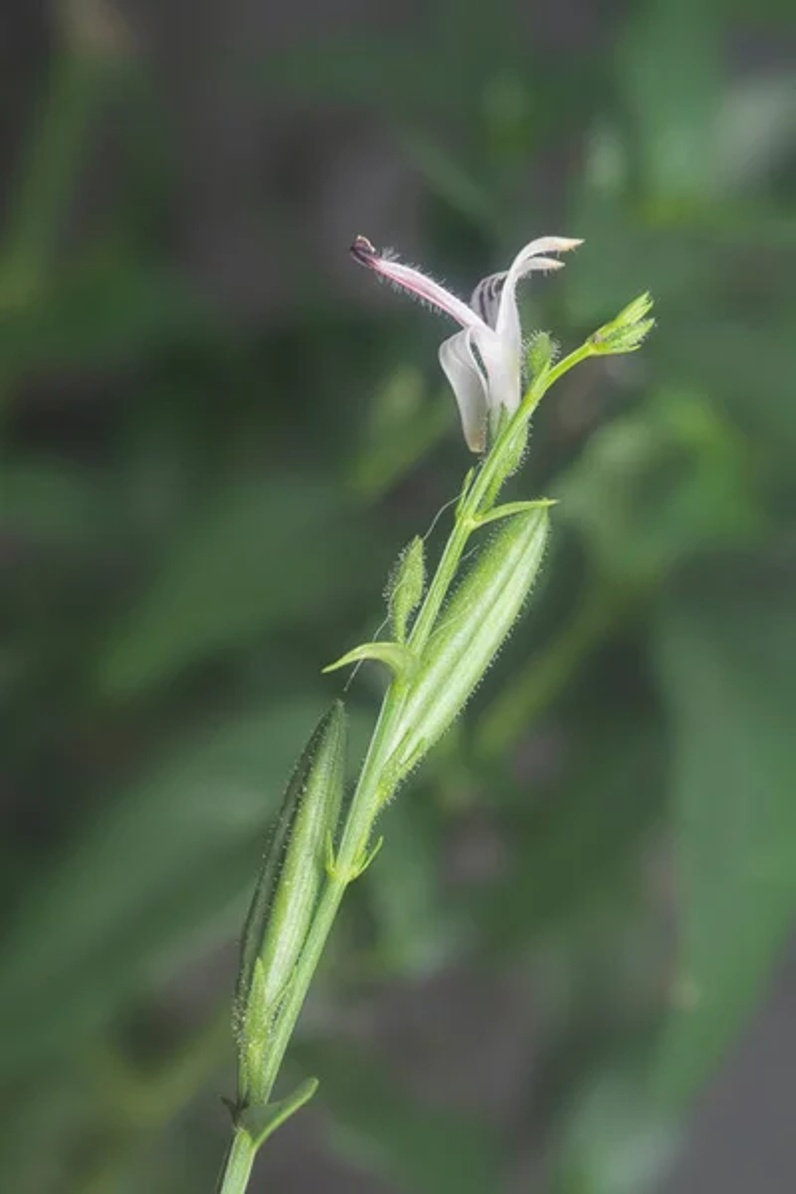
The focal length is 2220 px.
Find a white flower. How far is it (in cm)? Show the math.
Pixel: (482, 329)
Edge pixels: (363, 237), (482, 450)
Apparent size = √((482 − 363)² + (450 − 237)²) = 244 px
True size ≈ 1.4 cm
Distance from the camera = focal length × true size / apparent size = 2220 × 1.4 / 244 = 12.7 cm
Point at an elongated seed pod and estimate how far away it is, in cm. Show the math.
Pixel: (293, 864)
Edge pixels: (241, 1011), (337, 701)
Apparent size = √((337 − 241)² + (1011 − 701)²) = 325 px
True size ≈ 1.7 cm
Distance from the camera = focal length × true size / apparent size = 2220 × 1.7 / 325 = 11.6 cm
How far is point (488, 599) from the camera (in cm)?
12.2
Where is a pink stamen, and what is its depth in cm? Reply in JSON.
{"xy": [414, 283], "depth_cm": 12.6}
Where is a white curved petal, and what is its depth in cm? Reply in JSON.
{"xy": [466, 387], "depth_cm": 12.7}
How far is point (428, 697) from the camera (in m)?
0.122
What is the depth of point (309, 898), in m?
0.119
